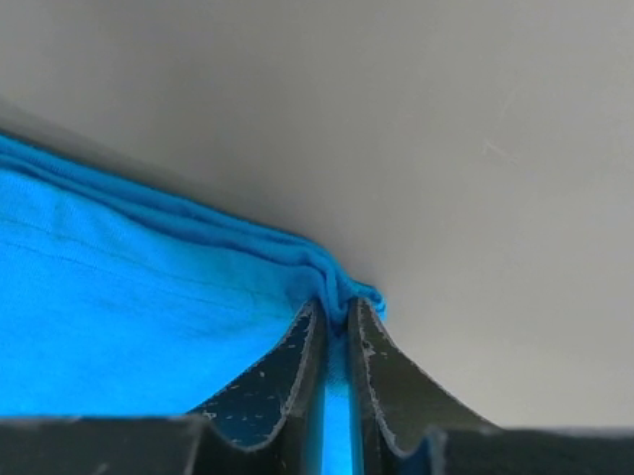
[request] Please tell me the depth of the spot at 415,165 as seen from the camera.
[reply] 13.5 centimetres
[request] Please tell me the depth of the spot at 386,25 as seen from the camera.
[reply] 12.1 centimetres
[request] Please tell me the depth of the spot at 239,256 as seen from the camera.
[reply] 14.0 centimetres
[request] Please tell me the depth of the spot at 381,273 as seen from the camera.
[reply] 15.0 centimetres
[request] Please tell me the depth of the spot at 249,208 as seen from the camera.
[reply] 14.0 centimetres
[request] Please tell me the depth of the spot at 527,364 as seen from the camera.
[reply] 16.5 centimetres
